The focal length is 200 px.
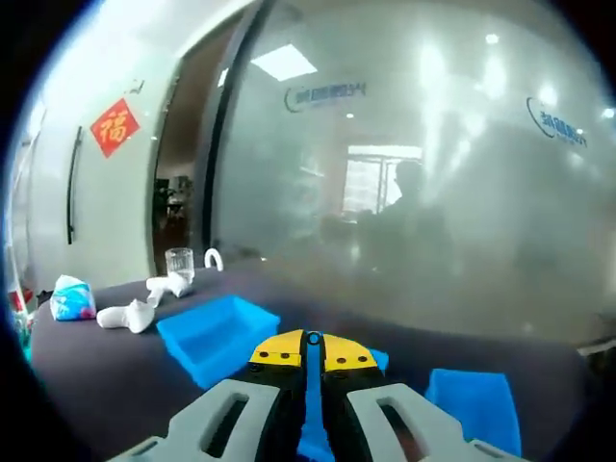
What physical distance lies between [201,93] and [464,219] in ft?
4.406

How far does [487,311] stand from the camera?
1.007ft

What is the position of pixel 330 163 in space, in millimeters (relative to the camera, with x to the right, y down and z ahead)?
(28, -170, 443)

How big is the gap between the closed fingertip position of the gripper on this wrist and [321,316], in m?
0.307

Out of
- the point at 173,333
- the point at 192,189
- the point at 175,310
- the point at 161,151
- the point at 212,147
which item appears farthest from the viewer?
the point at 161,151

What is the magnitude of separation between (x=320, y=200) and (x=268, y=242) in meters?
0.196

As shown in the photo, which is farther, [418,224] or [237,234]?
[237,234]

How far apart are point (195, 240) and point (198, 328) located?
0.489 meters

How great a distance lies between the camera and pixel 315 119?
44.6 cm

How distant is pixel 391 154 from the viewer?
0.377 meters

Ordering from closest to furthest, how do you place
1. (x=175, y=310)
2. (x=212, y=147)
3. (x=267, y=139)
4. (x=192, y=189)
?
(x=175, y=310) < (x=267, y=139) < (x=212, y=147) < (x=192, y=189)

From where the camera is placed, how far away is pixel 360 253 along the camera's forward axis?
43.5 cm

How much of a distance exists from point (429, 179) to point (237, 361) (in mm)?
448

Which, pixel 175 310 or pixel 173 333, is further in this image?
pixel 175 310

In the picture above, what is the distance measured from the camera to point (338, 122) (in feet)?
1.380

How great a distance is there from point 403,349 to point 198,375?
1.064 feet

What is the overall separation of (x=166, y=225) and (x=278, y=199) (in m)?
1.234

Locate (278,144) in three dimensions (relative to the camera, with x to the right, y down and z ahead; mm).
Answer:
(-107, -251, 504)

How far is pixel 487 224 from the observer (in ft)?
0.984

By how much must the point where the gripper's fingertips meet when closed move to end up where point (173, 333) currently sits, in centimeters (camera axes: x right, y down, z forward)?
(-22.5, 8.6, 9.3)

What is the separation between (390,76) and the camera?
1.125 feet

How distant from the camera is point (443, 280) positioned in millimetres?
356

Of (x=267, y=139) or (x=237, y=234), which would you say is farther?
(x=237, y=234)

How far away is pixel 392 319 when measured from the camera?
1.368 ft

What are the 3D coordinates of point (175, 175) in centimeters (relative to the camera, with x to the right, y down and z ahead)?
(-92.0, -40.1, 103.7)

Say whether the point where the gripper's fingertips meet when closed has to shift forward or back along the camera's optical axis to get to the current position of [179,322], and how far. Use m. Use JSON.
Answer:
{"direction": "forward", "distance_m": 0.110}

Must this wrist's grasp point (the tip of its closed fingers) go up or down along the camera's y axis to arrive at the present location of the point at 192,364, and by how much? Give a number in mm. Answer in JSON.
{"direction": "down", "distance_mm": 89}
